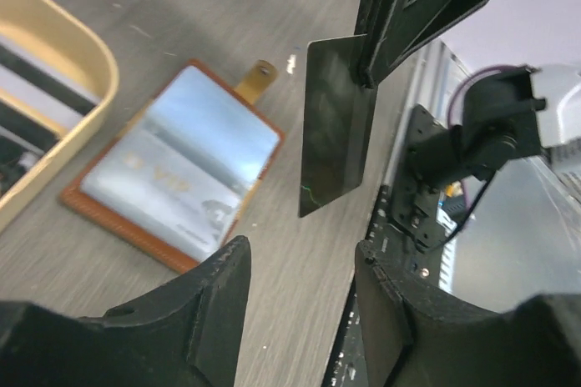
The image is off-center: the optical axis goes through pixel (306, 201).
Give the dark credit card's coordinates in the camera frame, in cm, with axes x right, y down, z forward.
(1.2, -3.6, 16.9)
